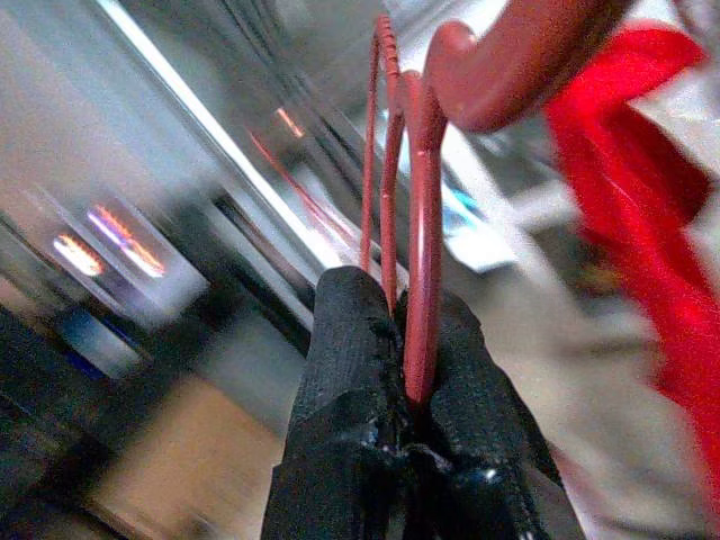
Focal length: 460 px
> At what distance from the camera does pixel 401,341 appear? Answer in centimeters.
6.9 centimeters
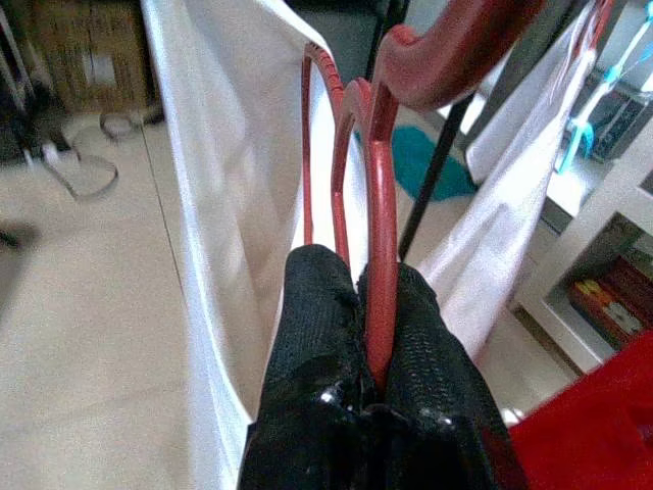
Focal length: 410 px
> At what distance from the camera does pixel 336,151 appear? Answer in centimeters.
11.4 centimeters
